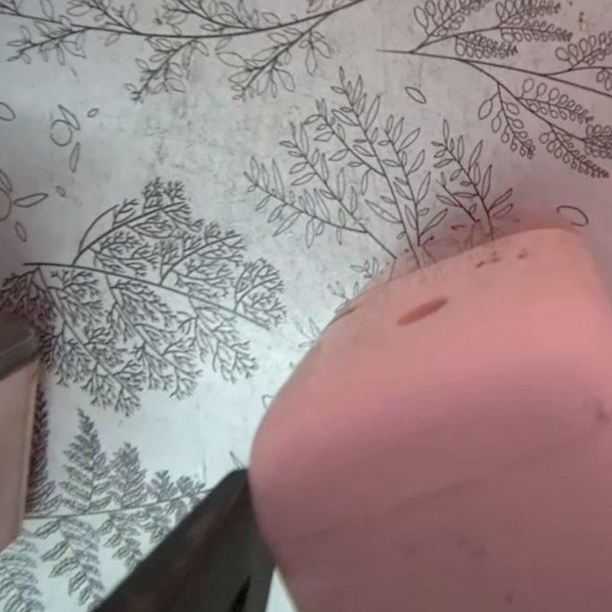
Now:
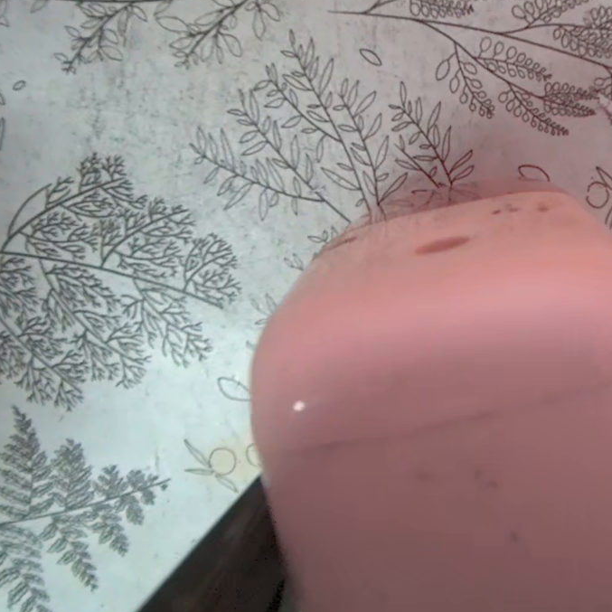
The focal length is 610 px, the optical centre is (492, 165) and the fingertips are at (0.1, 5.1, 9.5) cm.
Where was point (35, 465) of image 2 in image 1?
[96, 464]
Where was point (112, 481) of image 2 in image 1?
[163, 485]
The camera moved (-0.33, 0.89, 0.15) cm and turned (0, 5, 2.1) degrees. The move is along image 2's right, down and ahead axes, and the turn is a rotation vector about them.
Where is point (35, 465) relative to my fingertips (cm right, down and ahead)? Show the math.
In image 1: (96, 464)
Lens distortion: small
Without the rotation = (96, 464) rotated by (0, -5, -2.1) degrees = (28, 499)
Parallax in y = 499 − 465 = 34 px
Pixels from centre = 499 − 165 = 334 px
Depth = (focal length × move down − pixels from centre × move ahead) / parallax = (610 × 0.89 − 334 × 0.15) / 34 = (542.9 − 50.1) / 34 = 492.8 / 34 = 14.5 cm
Right of the camera ≈ -10.9 cm
Down from the camera ≈ 6.7 cm
From the fingertips = (right, down, depth) − fingertips = (-10.9, 6.7, 14.5) − (0.1, 5.1, 9.5) = (-11.0, 1.6, 5.0) cm
Between the fingers? no
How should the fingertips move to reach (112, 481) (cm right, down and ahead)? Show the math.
In image 1: (163, 485)
Lens distortion: small
Without the rotation = (163, 485) rotated by (0, -5, -2.1) degrees = (104, 515)
Parallax in y = 515 − 481 = 34 px
Pixels from centre = 515 − 165 = 350 px
Depth = (focal length × move down − pixels from centre × move ahead) / parallax = (610 × 0.89 − 350 × 0.15) / 34 = (542.9 − 52.5) / 34 = 490.4 / 34 = 14.4 cm
Right of the camera ≈ -9.0 cm
Down from the camera ≈ 7.0 cm
From the fingertips = (right, down, depth) − fingertips = (-9.0, 7.0, 14.4) − (0.1, 5.1, 9.5) = (-9.1, 1.9, 4.9) cm
Between the fingers? no
